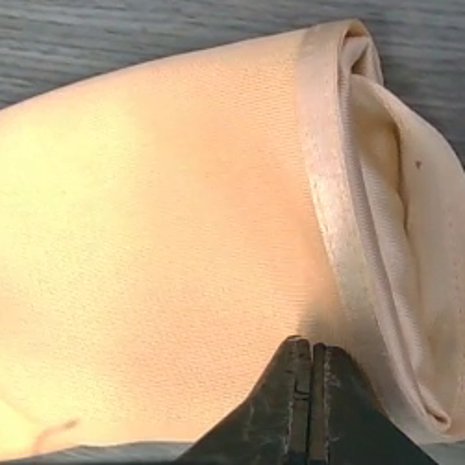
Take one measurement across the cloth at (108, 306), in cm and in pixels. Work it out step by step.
Physical size ≈ 8.4 cm
Edges: (97, 79), (115, 443)
Size in pixels = √((115 − 97)² + (443 − 79)²) = 364 px
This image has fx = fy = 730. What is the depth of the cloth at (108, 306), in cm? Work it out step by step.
Depth = focal length × physical size / size in pixels = 730 × 8.4 / 364 = 16.8 cm
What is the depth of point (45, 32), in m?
0.174
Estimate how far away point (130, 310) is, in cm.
16.2
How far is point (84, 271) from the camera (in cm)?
16.4
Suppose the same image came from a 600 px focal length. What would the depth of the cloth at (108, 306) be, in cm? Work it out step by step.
Depth = focal length × physical size / size in pixels = 600 × 8.4 / 364 = 13.8 cm
